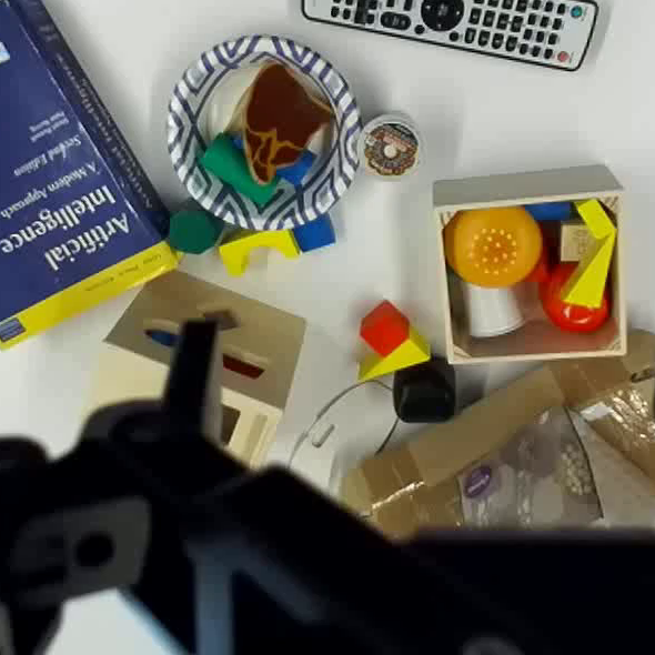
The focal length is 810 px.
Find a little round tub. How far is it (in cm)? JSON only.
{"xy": [393, 147], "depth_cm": 59.7}
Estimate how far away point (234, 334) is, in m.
0.67
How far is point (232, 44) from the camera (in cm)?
59.9
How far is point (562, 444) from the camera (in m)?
0.63
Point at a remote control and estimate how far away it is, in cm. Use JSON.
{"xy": [450, 9], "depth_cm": 57.9}
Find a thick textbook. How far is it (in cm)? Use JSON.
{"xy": [4, 175], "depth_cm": 64.3}
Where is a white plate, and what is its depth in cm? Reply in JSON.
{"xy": [184, 128], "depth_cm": 63.4}
